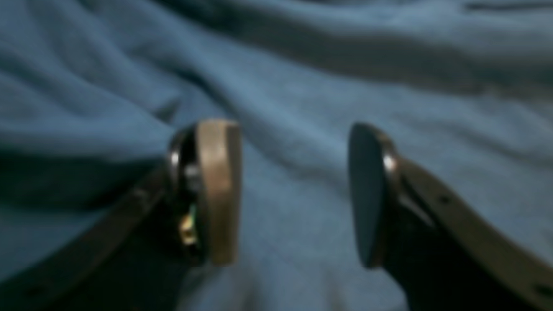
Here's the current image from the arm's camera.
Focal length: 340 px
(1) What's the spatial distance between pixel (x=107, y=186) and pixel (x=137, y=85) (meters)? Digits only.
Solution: 0.05
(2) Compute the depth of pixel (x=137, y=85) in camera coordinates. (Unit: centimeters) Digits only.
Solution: 18
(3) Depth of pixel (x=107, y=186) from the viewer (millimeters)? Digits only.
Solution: 172
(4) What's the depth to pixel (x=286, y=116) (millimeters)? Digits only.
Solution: 198
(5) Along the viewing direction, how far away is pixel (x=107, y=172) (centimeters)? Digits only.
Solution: 17
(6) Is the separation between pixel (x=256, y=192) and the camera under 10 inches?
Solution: Yes
